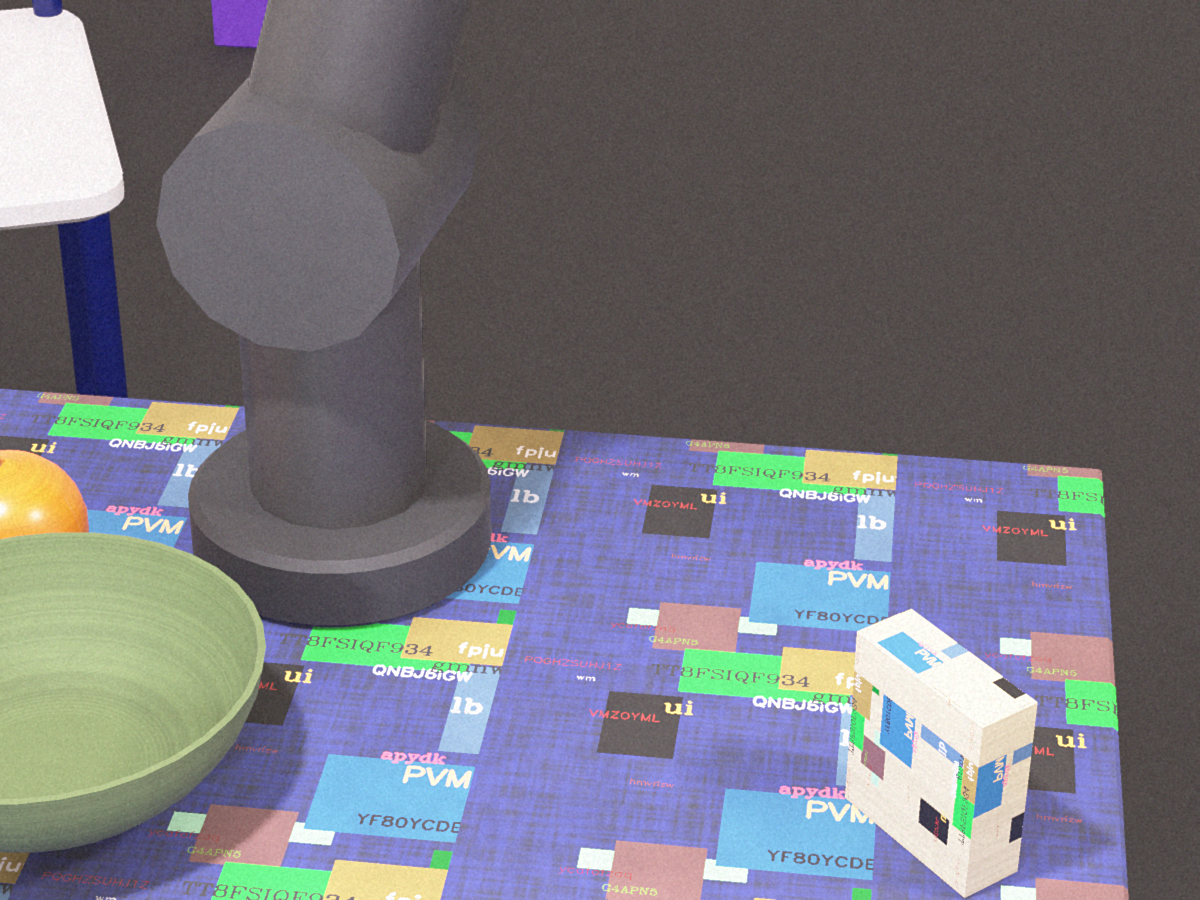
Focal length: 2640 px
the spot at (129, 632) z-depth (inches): 43.4
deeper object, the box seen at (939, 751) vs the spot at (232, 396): spot at (232, 396)
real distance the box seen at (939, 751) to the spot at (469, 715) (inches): 8.3
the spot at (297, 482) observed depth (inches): 44.8
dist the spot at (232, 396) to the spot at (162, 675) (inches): 69.6
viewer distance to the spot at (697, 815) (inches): 41.0
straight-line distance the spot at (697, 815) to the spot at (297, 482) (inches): 9.2
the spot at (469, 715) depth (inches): 43.1
